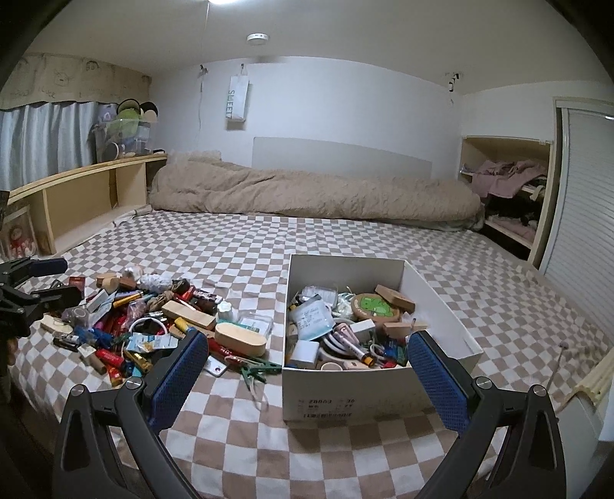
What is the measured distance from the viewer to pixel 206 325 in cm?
39.5

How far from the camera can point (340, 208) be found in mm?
1108

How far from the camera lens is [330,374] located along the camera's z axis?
219 mm

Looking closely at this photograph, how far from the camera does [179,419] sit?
0.230 metres

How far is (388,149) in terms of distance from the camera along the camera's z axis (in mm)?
1287

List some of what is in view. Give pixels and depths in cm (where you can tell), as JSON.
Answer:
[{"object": "open closet", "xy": [507, 192], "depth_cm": 86.5}, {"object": "wooden shelf", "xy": [76, 192]}]

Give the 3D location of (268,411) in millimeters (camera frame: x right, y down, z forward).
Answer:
(-55, 196, 272)

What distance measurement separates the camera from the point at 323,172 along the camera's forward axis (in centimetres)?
135.2

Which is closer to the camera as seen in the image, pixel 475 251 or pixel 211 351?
pixel 211 351

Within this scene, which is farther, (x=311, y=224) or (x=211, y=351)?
(x=311, y=224)

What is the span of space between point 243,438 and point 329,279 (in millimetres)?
360

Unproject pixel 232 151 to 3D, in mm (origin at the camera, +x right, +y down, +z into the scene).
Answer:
(-468, -696, 1288)

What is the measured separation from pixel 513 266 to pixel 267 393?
1051mm

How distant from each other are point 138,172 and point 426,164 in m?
1.740

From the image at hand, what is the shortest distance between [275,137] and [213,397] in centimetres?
136.2

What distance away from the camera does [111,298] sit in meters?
0.396

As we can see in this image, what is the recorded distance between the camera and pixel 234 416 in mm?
254

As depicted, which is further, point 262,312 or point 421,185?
point 421,185
